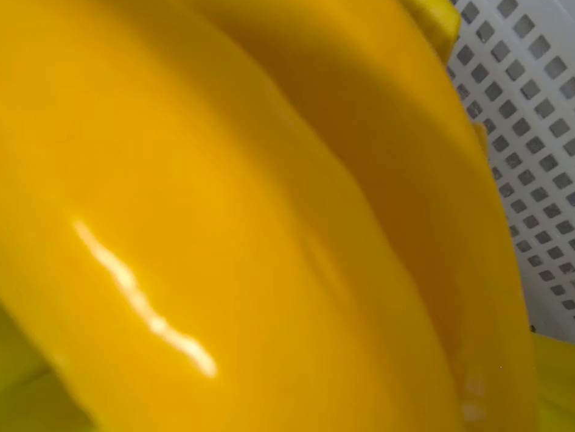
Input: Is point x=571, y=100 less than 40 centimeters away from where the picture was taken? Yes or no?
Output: yes
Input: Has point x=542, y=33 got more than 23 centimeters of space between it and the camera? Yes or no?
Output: no
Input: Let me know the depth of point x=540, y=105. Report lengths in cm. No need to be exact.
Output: ~16 centimeters
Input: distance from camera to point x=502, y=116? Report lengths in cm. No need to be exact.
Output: ~18 centimeters
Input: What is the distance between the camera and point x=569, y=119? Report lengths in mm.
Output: ~153 millimeters
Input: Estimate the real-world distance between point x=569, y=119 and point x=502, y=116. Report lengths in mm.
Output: ~29 millimeters
